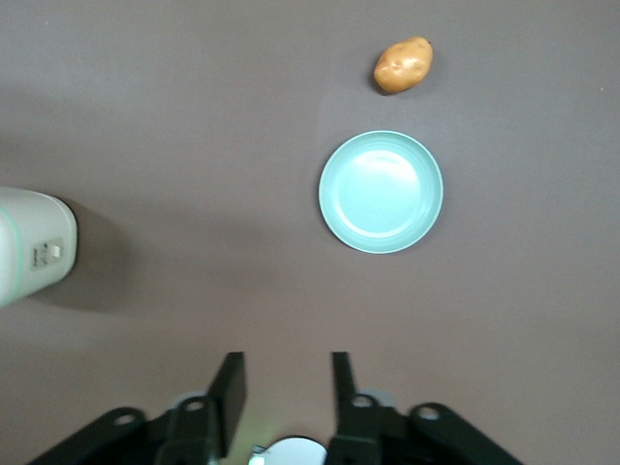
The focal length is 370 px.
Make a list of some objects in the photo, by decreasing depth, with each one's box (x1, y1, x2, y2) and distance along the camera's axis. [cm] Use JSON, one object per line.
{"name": "turquoise plate", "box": [319, 131, 444, 254], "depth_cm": 61.7}
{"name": "brown potato", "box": [374, 37, 433, 93], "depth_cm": 54.4}

